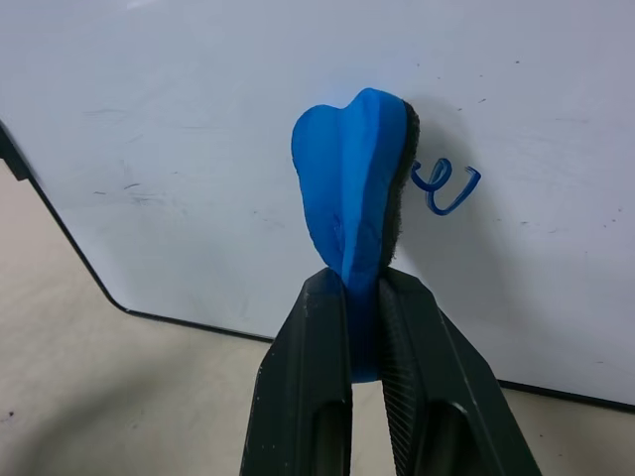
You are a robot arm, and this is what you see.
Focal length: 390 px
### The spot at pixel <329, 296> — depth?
7.8 cm

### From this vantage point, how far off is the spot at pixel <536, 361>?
14.7 cm

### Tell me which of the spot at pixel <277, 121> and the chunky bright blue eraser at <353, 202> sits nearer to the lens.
the chunky bright blue eraser at <353, 202>

